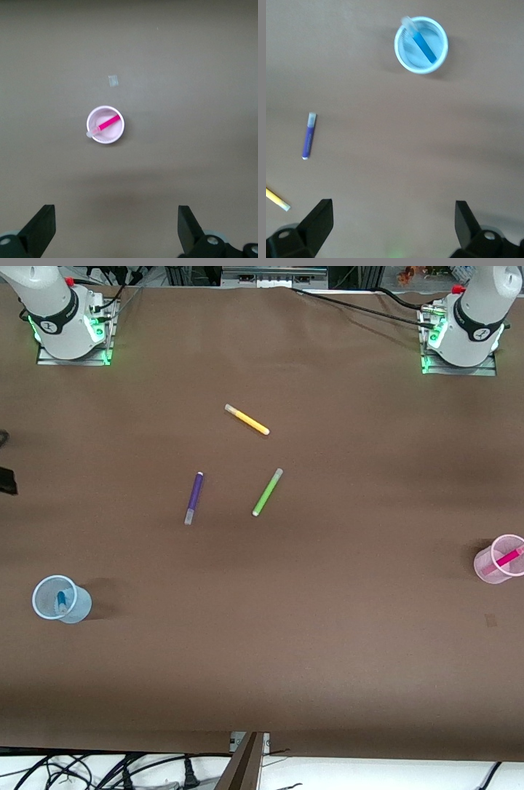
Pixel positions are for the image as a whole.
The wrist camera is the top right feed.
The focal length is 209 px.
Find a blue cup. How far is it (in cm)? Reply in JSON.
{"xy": [403, 59], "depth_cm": 38.6}
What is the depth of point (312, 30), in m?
0.46
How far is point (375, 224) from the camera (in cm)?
61.6
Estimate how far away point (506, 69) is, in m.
0.44
